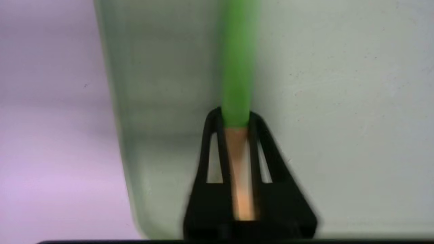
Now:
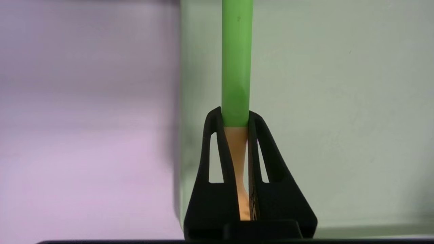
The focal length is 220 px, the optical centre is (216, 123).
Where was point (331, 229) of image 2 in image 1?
[363, 234]
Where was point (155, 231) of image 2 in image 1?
[110, 229]
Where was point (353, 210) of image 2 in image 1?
[403, 211]
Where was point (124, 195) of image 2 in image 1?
[57, 183]
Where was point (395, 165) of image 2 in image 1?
out of view
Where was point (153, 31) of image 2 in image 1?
out of view
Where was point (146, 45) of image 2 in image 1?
out of view
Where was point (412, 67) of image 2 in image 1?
out of view
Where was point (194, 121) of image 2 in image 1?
[140, 71]
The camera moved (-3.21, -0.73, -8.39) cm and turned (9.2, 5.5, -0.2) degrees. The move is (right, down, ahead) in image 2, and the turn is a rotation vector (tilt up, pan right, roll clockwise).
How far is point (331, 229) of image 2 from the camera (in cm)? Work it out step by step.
In image 1: (363, 234)
Lens distortion: small
Without the rotation = (363, 234) rotated by (-9.2, -5.5, 0.2) degrees = (346, 275)
Disparity in y = 275 - 229 = 46 px
Pixels from centre = 275 - 123 = 152 px
Depth = (focal length * move down - pixels from centre * move ahead) / disparity = (220 * (-0.73) - 152 * (-8.39)) / 46 = (-160.6 - (-1275.28)) / 46 = 1114.68 / 46 = 24.2 cm
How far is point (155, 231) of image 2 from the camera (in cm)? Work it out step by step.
In image 1: (110, 229)
Lens distortion: small
Without the rotation = (110, 229) rotated by (-9.2, -5.5, 0.2) degrees = (69, 284)
Disparity in x = 69 - 155 = -86 px
Pixels from centre = 69 - 216 = -147 px
Depth = (focal length * move right - pixels from centre * move ahead) / disparity = (220 * (-3.21) - (-147) * (-8.39)) / (-86) = (-706.2 - 1233.33) / (-86) = -1939.53 / (-86) = 22.6 cm
